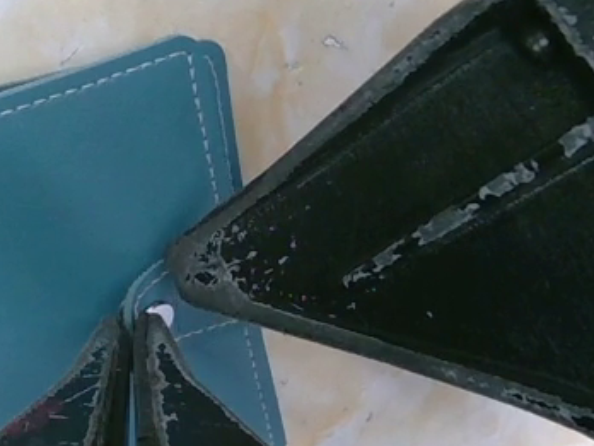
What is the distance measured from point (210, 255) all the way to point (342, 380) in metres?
0.09

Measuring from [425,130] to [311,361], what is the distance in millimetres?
102

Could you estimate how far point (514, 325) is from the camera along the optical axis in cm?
11.9

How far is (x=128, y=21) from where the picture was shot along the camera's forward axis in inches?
5.93

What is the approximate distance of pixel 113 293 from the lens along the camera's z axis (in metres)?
0.15

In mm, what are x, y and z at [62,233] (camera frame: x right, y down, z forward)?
(-47, 2, 143)

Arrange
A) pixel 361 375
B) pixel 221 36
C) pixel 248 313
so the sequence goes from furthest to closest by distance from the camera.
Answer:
pixel 361 375, pixel 221 36, pixel 248 313

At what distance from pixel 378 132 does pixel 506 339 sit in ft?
0.12

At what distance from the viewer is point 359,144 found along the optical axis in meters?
0.13

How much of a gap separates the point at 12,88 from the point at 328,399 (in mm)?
127

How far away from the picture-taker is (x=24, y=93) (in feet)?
0.45

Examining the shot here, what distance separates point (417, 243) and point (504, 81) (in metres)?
0.03

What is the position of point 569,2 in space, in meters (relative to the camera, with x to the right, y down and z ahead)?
(0.034, -0.028, 0.102)

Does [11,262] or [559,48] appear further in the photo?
[11,262]

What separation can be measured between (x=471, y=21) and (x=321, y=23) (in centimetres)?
7.0

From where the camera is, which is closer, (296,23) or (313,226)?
(313,226)

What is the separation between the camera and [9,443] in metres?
0.08

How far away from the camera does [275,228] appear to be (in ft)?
0.43

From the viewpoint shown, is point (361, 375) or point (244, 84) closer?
point (244, 84)

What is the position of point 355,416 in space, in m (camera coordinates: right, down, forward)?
(0.016, 0.057, 0.224)

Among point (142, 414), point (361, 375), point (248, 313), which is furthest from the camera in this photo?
point (361, 375)

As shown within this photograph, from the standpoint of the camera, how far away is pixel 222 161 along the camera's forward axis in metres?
0.16

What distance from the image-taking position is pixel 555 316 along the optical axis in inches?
4.57
